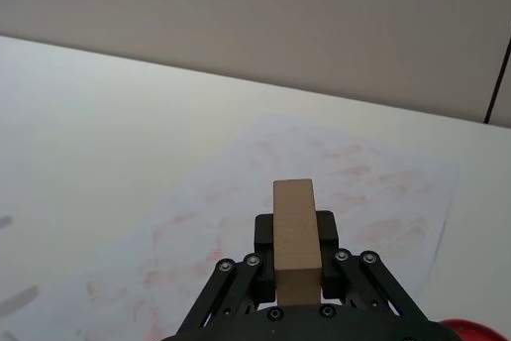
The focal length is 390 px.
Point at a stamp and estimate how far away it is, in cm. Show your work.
Pixel: (295, 231)
Endpoints: (272, 243), (320, 240)
Size in the image = √((320 − 272)² + (243 − 240)²) = 48 px
Actual size ≈ 1.9 cm
Depth = focal length × actual size ÷ size in the image = 390 × 1.9 ÷ 48 = 15.4 cm
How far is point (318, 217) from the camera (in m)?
0.165
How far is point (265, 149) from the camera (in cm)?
38.2
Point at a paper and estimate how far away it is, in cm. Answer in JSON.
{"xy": [364, 173], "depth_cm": 35.1}
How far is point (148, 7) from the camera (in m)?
0.507
